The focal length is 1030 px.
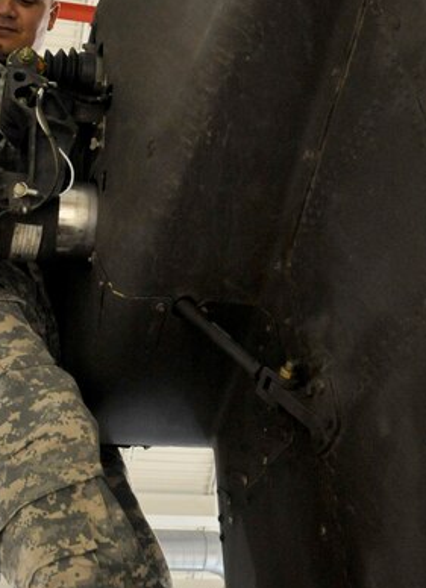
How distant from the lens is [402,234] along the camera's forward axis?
171 centimetres

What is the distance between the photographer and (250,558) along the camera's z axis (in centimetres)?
214

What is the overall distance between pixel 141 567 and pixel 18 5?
188 centimetres

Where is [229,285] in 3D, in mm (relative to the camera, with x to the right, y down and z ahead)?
(34, -17, 2140)

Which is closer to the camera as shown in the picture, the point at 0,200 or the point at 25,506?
the point at 25,506

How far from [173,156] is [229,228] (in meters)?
0.18

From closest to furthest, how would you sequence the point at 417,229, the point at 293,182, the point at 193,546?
the point at 417,229
the point at 293,182
the point at 193,546

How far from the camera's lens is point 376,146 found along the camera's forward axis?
182 centimetres

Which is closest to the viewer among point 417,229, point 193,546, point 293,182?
point 417,229

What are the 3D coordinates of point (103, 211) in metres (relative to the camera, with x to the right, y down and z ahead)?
(-0.24, -0.18, 2.23)

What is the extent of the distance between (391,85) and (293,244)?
38cm

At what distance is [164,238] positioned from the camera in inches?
83.0

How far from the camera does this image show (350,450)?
1776 mm

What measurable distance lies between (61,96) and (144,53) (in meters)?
0.23

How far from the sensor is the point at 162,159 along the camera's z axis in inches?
82.0

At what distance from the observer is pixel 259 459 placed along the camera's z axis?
2123mm

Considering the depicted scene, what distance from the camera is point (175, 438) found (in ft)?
8.07

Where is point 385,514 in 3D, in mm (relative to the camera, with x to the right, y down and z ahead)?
(275, 353, 1656)

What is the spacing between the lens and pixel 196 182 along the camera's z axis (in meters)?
2.07

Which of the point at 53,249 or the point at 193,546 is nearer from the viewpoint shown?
the point at 53,249

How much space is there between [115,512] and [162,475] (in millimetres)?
7739

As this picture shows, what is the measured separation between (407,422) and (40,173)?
1.02m

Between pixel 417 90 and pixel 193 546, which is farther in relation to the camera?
pixel 193 546
